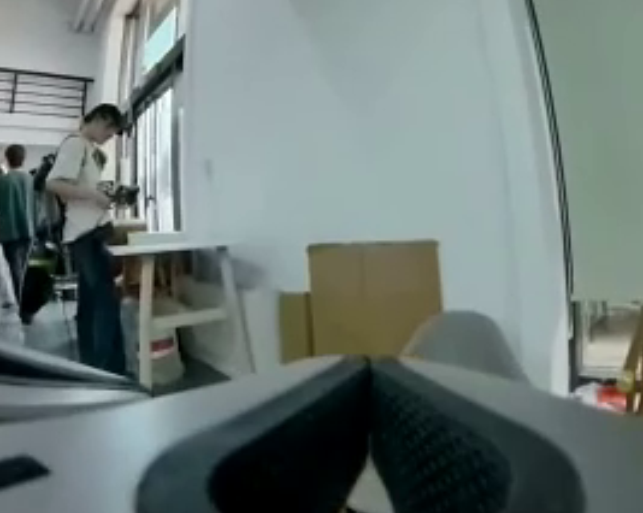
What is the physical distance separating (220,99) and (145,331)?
1.445m

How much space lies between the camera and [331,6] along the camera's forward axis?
135.4 cm

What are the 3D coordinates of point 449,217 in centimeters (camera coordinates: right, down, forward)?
(40.7, -11.6, 111.4)

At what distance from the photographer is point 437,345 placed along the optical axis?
42.86 inches

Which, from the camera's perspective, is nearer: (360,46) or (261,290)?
(360,46)

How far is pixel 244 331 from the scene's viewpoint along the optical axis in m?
1.719

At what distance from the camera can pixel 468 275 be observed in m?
1.093

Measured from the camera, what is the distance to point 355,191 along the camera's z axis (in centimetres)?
138.9

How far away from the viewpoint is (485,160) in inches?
39.14

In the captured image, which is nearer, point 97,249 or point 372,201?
point 372,201

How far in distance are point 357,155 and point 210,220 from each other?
51.18 inches

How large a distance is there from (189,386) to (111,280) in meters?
0.660

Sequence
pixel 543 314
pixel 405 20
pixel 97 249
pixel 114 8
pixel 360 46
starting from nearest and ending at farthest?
pixel 543 314 → pixel 405 20 → pixel 360 46 → pixel 97 249 → pixel 114 8

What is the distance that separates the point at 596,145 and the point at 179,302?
73.98 inches

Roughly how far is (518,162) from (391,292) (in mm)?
624

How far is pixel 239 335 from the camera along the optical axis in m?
1.699

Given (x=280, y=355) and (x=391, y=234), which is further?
(x=280, y=355)

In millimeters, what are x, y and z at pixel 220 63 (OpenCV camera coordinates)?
(-683, -1210, 2112)

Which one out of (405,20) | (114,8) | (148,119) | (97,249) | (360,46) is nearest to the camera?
(405,20)

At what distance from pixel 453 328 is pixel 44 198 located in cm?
200.1

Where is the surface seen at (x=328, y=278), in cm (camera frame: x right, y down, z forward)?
(2.8, 8.9, 149.8)

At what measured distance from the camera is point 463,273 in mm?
1103

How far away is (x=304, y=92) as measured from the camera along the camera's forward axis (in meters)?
1.541
